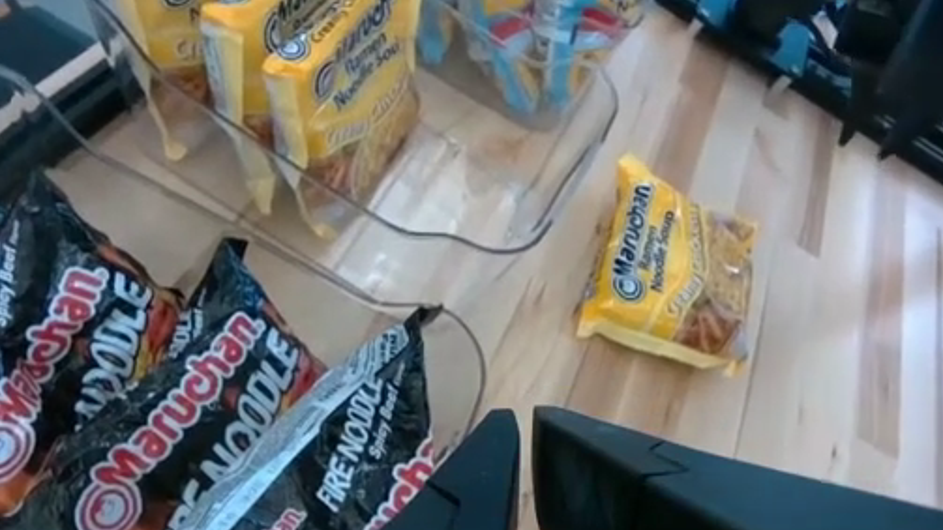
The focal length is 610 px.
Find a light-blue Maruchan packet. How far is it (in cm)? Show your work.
Pixel: (492, 45)
Edges: (470, 53), (533, 47)
Size in the image = √((533 - 470)² + (53 - 47)²) = 63 px
Physical size ≈ 4.7 cm
Distance = focal length · physical size / size in the image = 610 · 4.7 / 63 = 45.5 cm
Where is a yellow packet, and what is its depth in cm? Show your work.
Pixel: (672, 279)
Edges: (604, 245), (751, 284)
Size in the image = √((751 - 604)² + (284 - 245)²) = 152 px
Physical size ≈ 10.7 cm
Distance = focal length · physical size / size in the image = 610 · 10.7 / 152 = 42.9 cm
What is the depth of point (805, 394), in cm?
44.9
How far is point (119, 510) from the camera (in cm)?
21.6
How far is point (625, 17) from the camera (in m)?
0.433
